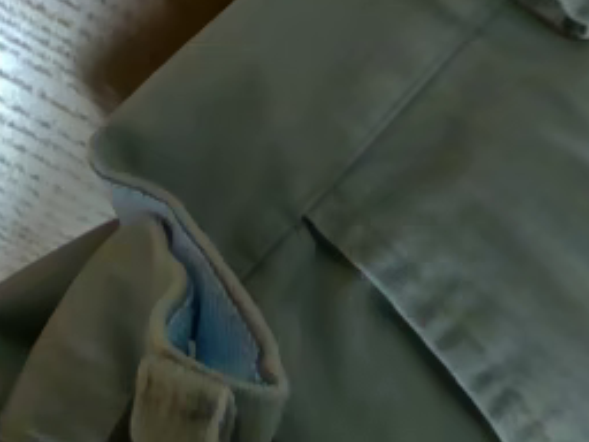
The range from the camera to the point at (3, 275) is 17.9 cm.
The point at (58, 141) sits 16.3 cm from the camera.
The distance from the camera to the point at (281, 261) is 18.9 cm.
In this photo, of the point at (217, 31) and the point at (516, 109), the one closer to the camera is the point at (217, 31).
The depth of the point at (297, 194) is 18.2 cm.
